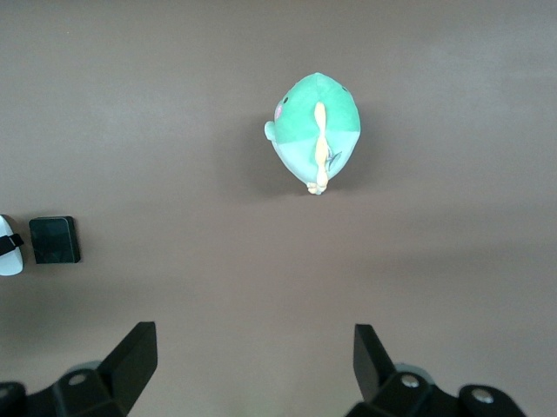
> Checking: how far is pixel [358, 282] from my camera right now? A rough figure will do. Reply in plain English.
Depth: 23 inches.
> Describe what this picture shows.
A teal and pale blue plush toy with a cream strip lies on a plain grey surface, with a small dark square object and part of a white item at the left and two black gripper parts along the bottom edge.
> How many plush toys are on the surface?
There is one plush toy.
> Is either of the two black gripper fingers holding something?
No, neither is.
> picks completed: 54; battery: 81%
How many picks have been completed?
54 picks
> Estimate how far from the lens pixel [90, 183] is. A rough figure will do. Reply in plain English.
It's about 23 inches away.
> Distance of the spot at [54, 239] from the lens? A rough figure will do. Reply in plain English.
Somewhere near 23 inches.
